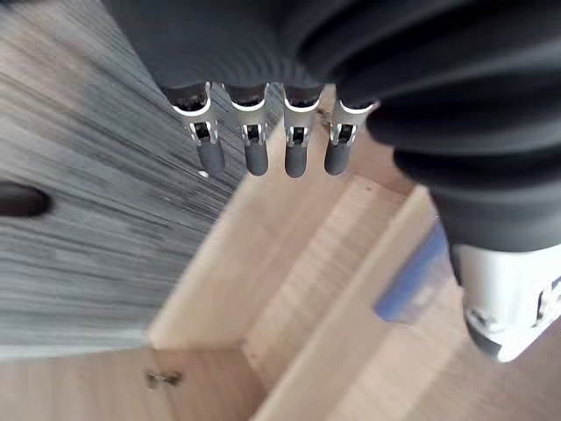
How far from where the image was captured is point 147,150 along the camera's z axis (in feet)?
1.950

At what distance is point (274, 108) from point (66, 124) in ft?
1.506

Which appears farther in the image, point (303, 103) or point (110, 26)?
point (110, 26)

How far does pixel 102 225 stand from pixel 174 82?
665mm

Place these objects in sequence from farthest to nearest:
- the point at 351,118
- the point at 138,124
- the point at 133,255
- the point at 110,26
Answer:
the point at 133,255, the point at 138,124, the point at 110,26, the point at 351,118

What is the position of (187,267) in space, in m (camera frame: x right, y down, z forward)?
(-0.303, 0.150, 0.801)

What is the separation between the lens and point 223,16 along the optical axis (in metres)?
0.053

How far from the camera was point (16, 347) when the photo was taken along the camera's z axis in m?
0.614

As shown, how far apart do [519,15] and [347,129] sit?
0.100 meters

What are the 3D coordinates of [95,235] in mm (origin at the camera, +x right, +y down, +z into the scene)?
(-442, 40, 611)

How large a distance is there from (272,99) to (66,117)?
17.59 inches

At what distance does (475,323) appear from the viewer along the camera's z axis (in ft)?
0.211

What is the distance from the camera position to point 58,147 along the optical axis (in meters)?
0.502

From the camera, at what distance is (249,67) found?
0.220 feet

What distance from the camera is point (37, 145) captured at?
0.482m

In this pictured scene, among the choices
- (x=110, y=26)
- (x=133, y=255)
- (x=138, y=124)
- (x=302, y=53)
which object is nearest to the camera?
(x=302, y=53)

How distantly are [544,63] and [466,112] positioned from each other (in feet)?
0.036

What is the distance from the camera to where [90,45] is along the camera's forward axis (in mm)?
464

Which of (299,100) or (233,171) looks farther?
(233,171)

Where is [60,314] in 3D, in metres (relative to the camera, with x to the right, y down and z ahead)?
(-0.553, 0.235, 0.646)

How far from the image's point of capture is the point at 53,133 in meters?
0.488

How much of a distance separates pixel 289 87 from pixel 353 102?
70 mm
